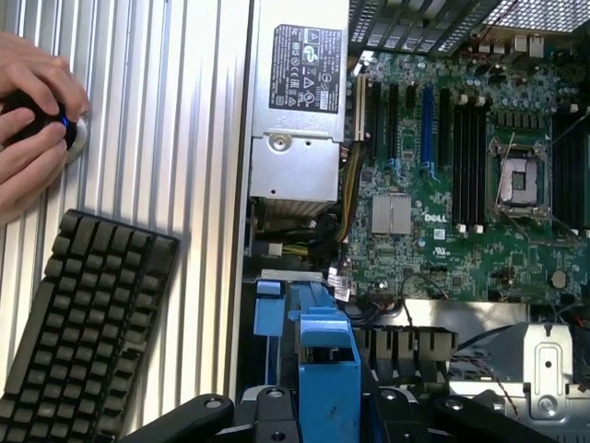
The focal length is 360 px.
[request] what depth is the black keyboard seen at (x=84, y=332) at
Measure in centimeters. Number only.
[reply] 36.5
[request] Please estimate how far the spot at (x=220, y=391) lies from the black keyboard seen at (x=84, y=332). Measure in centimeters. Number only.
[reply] 15.7
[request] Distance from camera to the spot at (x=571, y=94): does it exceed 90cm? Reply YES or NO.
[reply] NO.
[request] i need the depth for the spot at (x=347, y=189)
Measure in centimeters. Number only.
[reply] 32.8
